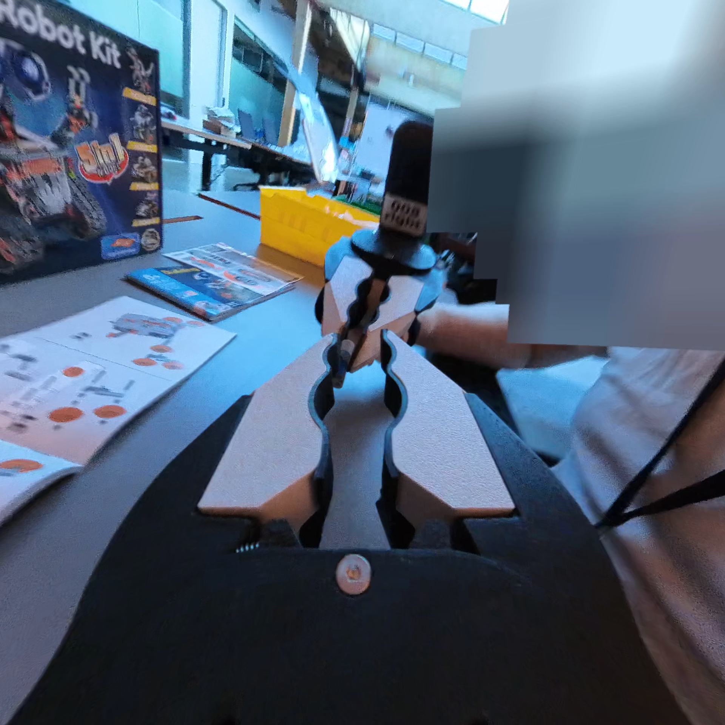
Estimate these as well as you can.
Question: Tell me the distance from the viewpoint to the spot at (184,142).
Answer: 220.4 cm

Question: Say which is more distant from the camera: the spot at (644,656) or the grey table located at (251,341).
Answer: The grey table located at (251,341)

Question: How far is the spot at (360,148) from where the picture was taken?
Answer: 355.8 cm

